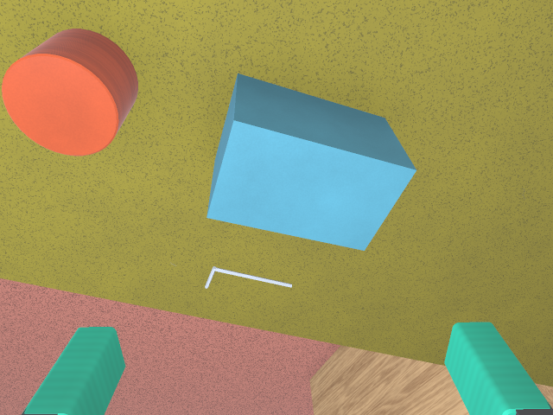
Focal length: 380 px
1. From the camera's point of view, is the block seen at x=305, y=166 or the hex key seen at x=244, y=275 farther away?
Between the hex key seen at x=244, y=275 and the block seen at x=305, y=166, the greater distance from the camera belongs to the hex key.
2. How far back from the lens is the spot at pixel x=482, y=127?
Looking through the camera, the spot at pixel x=482, y=127 is about 255 mm away.
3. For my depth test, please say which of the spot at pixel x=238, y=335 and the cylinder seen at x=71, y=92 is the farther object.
For the spot at pixel x=238, y=335 versus the cylinder seen at x=71, y=92, the deeper object is the spot at pixel x=238, y=335.
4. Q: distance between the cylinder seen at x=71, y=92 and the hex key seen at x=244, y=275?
Straight-line distance, the cylinder seen at x=71, y=92 to the hex key seen at x=244, y=275: 201 mm.
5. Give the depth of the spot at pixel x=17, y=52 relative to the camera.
As far as I can tell, the spot at pixel x=17, y=52 is 211 mm from the camera.
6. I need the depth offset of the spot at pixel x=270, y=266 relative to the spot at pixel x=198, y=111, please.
The spot at pixel x=270, y=266 is farther from the camera than the spot at pixel x=198, y=111 by 92 mm.
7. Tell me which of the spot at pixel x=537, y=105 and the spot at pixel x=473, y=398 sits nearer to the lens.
Of the spot at pixel x=537, y=105 and the spot at pixel x=473, y=398, the one in front from the camera's view is the spot at pixel x=473, y=398.
